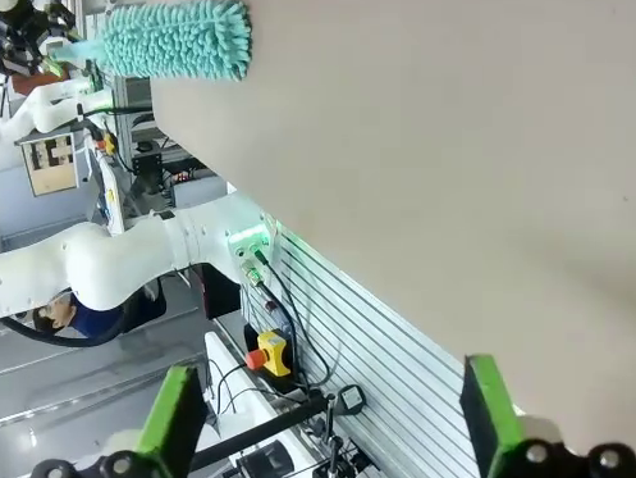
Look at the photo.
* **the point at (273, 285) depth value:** 925 mm
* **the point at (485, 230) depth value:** 310 mm
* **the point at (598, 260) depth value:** 241 mm
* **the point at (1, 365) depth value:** 3359 mm
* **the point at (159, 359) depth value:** 3735 mm
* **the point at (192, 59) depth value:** 546 mm
